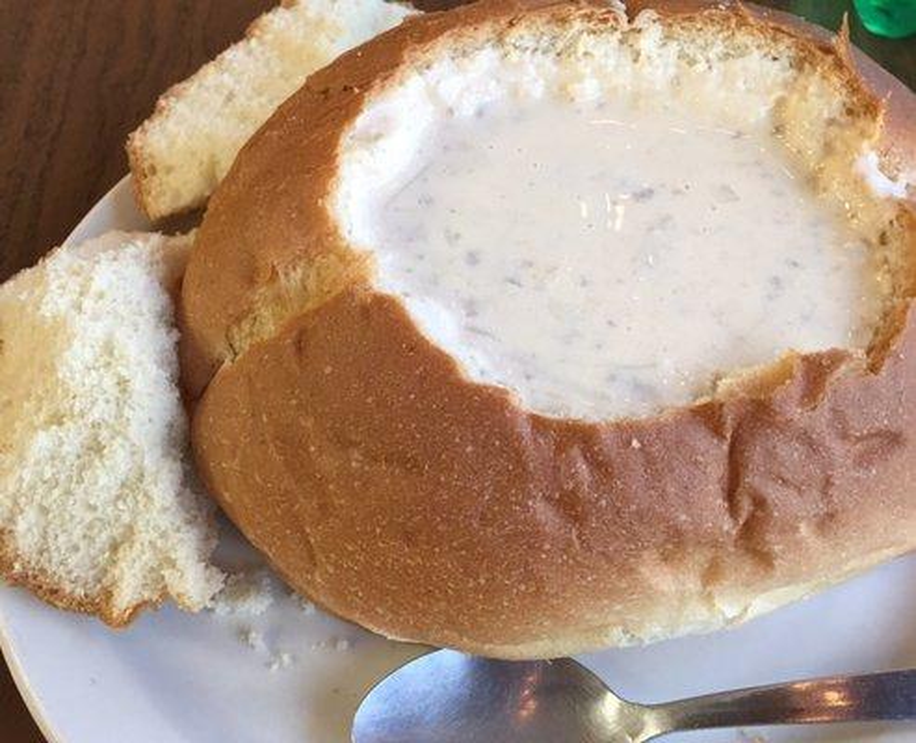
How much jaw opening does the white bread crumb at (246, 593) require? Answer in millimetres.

9 millimetres.

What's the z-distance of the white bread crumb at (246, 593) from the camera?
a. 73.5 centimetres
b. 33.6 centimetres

b.

